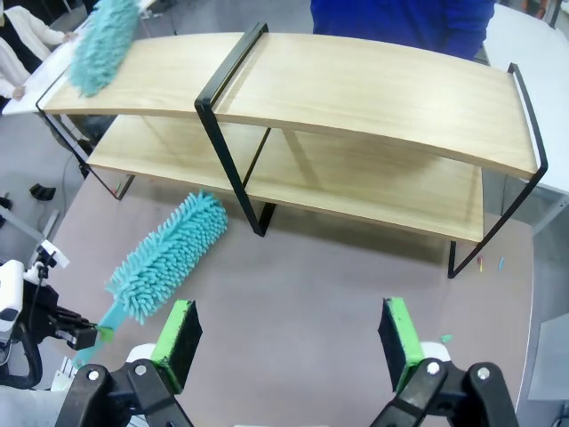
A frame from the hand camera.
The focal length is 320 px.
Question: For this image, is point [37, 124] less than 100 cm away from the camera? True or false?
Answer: false

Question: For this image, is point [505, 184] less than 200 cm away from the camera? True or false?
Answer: true

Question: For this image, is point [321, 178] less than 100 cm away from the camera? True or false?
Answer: true

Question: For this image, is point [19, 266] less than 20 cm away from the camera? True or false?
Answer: false

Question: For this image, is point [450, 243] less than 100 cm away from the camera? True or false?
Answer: true

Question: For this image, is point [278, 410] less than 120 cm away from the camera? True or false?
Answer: true

